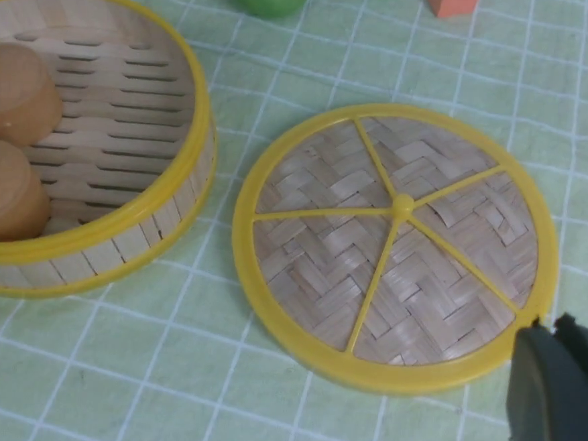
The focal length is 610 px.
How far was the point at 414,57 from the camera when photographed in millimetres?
520

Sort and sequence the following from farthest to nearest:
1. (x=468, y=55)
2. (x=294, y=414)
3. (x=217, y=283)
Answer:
(x=468, y=55) > (x=217, y=283) > (x=294, y=414)

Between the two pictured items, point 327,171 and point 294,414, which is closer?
point 294,414

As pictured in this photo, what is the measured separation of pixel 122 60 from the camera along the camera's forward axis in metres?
0.479

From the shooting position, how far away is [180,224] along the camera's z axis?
42.2 cm

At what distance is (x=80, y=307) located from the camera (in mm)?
406

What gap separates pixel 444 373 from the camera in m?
0.367

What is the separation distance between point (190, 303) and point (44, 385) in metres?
0.100

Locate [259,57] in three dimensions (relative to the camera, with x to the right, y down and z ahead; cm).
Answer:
(-2.9, -13.8, 51.7)

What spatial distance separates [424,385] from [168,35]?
299 mm

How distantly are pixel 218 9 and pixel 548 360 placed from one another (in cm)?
50.9

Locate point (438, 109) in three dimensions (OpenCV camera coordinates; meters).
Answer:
(0.117, -0.090, 0.491)

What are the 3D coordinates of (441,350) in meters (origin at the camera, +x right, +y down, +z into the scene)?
(0.091, 0.080, 0.372)

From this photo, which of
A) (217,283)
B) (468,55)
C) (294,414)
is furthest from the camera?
(468,55)

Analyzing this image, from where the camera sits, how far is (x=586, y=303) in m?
0.409

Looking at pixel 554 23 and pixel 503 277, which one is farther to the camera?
pixel 554 23

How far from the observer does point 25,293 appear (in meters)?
0.398

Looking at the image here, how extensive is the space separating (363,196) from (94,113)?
208mm

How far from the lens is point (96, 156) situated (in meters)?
0.436

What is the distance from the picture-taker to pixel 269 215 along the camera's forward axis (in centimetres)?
41.7

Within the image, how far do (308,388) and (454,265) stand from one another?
0.122 meters

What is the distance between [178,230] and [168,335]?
2.85 inches

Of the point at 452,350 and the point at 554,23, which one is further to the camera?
the point at 554,23
